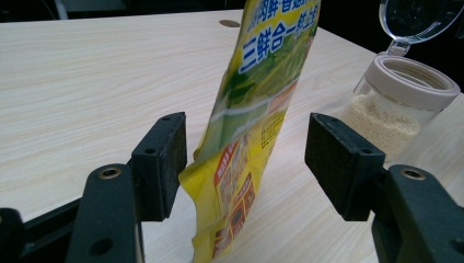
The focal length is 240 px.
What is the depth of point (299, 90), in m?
0.36
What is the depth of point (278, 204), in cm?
20.8
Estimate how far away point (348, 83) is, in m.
0.41
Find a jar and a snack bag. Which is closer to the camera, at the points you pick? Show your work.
Jar: pixel (405, 91), depth ≈ 21.6 cm
Snack bag: pixel (219, 180), depth ≈ 10.1 cm
Compare the depths: 10.1 < 21.6
Closer: snack bag
